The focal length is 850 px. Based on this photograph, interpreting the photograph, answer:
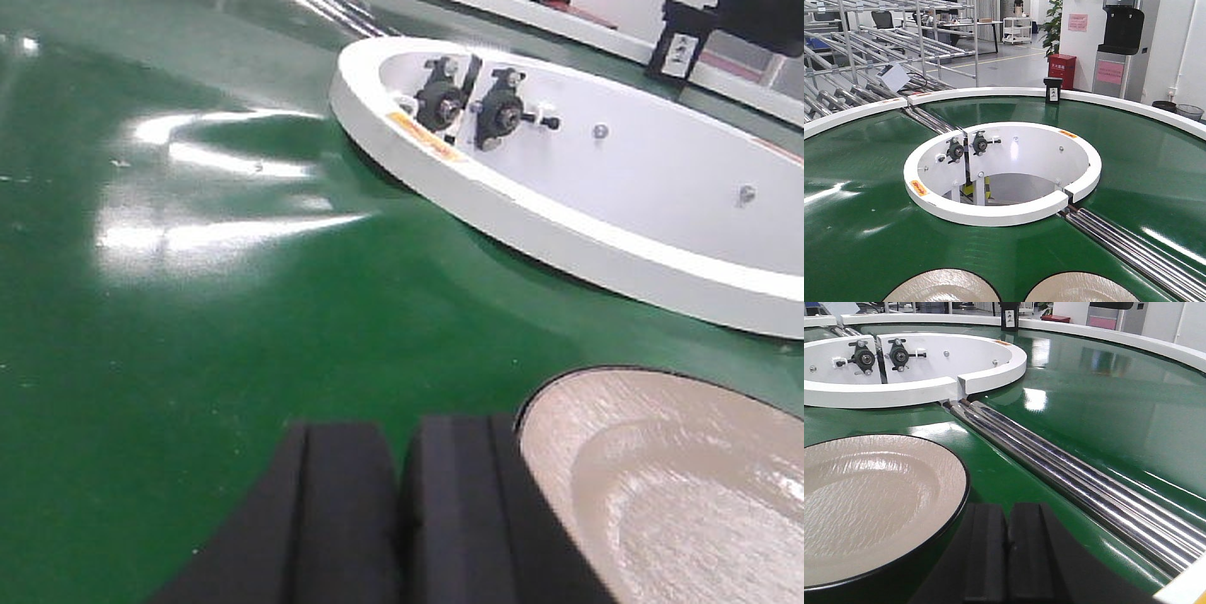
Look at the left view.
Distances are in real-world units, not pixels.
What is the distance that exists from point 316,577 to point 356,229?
472 millimetres

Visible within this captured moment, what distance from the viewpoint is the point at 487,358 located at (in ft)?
1.516

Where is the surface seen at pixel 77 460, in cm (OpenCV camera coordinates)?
(-11.6, 5.7, 30.7)

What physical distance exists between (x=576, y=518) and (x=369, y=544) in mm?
253

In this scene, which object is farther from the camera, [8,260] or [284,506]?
[8,260]

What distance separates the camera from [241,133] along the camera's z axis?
2.100 feet

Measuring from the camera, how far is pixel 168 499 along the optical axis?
1.000ft

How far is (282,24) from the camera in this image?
97.5cm

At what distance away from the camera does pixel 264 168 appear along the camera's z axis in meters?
0.594

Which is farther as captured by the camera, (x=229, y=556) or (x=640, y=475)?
(x=640, y=475)

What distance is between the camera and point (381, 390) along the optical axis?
0.406 m

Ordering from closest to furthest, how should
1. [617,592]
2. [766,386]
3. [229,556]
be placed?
[229,556]
[617,592]
[766,386]

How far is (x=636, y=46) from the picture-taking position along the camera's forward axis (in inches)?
60.06

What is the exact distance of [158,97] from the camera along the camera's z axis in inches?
25.65

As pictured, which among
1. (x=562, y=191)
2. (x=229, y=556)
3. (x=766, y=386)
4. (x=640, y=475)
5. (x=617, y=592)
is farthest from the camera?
(x=562, y=191)

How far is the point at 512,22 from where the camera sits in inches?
60.66

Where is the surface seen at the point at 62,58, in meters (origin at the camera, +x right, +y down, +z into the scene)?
(-0.265, -0.191, 0.659)

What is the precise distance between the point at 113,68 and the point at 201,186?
0.669 feet

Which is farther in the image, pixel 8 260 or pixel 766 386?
pixel 766 386

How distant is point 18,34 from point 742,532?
630mm

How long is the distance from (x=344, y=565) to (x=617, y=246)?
0.512m

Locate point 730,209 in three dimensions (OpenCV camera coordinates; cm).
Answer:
(40.8, -11.6, 105.9)

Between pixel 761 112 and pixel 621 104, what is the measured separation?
1.771ft
